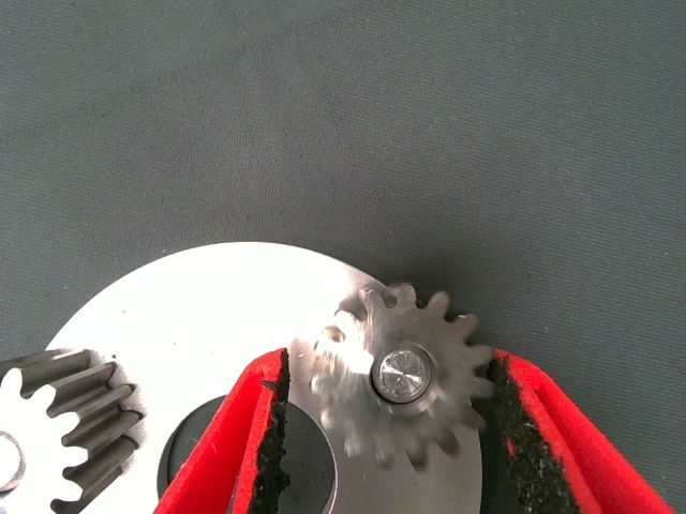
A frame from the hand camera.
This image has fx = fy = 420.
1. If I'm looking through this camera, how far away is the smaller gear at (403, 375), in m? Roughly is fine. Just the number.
0.09
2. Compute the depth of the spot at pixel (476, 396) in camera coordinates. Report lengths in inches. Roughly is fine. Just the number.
3
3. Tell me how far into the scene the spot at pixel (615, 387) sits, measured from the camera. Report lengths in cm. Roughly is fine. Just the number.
14
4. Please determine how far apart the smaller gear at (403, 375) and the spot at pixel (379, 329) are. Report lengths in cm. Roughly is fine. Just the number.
1
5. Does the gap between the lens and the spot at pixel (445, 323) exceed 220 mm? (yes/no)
No
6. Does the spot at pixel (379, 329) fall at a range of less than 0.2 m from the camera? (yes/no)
Yes
